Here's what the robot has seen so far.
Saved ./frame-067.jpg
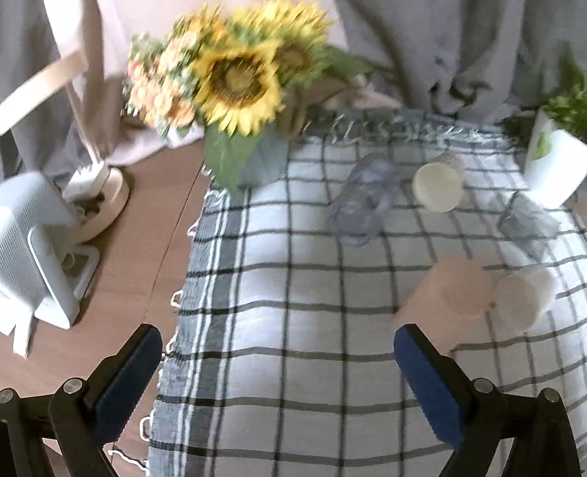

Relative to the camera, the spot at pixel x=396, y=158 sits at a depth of 45.7 cm.
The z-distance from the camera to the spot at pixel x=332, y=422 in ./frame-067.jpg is 22.4 cm.
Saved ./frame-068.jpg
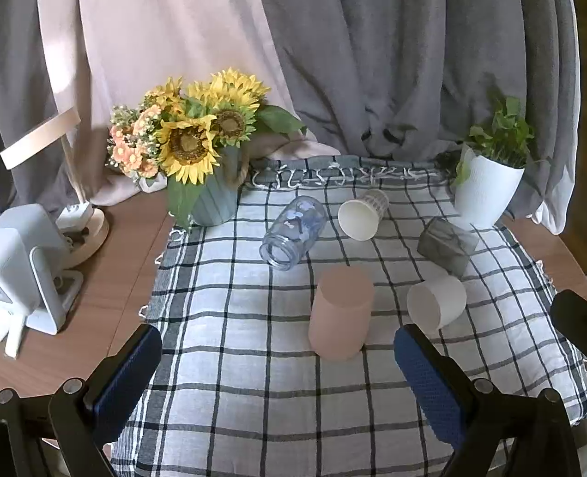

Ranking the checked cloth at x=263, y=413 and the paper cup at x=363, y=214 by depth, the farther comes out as the paper cup.
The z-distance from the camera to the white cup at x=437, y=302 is 30.6 cm.
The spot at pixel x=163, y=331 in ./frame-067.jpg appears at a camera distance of 29.6 cm.
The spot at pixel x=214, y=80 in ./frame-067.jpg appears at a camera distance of 23.7 cm.
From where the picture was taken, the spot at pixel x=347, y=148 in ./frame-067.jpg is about 48.2 cm away.
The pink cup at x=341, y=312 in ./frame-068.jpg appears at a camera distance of 26.6 cm.
